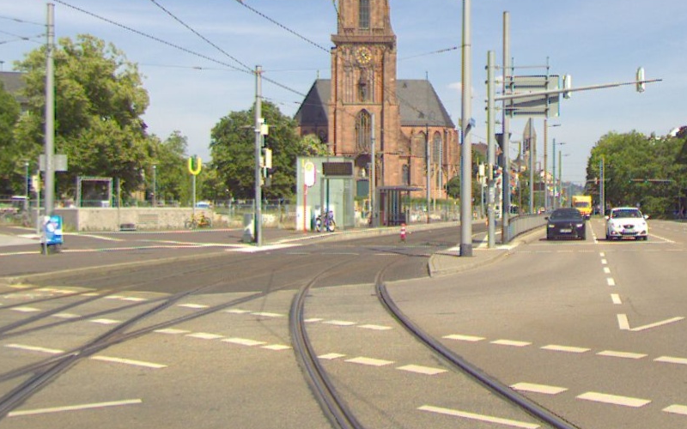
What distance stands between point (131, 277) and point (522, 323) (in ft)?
31.6

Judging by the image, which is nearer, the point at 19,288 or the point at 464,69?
the point at 19,288

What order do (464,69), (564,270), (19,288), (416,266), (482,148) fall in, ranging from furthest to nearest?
(482,148) > (464,69) > (416,266) > (564,270) > (19,288)

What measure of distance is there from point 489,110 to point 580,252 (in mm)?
9468

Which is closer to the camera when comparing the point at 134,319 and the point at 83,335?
the point at 83,335

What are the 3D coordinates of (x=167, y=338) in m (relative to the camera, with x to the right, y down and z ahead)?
(-1.88, 1.30, 9.56)

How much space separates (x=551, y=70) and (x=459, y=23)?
7.63 meters

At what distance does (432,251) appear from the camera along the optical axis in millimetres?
22601

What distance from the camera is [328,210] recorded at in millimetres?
49135

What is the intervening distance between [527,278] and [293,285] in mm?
4371

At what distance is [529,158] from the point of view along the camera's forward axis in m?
53.1

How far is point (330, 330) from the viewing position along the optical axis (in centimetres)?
988

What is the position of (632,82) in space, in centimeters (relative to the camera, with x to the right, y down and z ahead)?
(1049, -458, 2959)

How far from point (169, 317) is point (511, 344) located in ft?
15.8

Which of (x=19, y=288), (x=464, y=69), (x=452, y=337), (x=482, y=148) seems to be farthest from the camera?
(x=482, y=148)

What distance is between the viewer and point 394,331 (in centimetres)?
992

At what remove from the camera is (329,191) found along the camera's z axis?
4996 centimetres

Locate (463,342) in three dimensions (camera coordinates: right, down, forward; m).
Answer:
(1.32, 1.34, 9.12)

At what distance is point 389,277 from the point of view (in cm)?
1709

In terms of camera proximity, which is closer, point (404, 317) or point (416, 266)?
point (404, 317)

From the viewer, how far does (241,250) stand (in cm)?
2626

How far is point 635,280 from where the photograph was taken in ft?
48.8

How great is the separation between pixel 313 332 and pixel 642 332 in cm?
377
